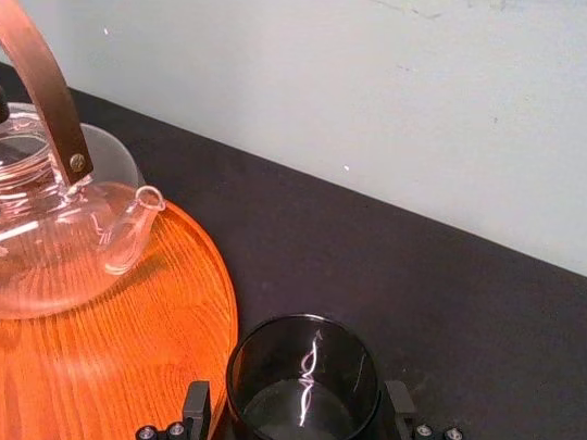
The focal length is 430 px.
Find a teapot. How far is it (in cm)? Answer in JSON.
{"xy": [44, 213], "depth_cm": 23.2}
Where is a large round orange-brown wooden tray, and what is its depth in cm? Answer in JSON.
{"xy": [41, 401], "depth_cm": 23.1}
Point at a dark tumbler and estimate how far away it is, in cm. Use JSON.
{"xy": [302, 379], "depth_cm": 24.1}
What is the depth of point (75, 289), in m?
0.255
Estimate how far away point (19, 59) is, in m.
0.184
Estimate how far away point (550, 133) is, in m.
0.272
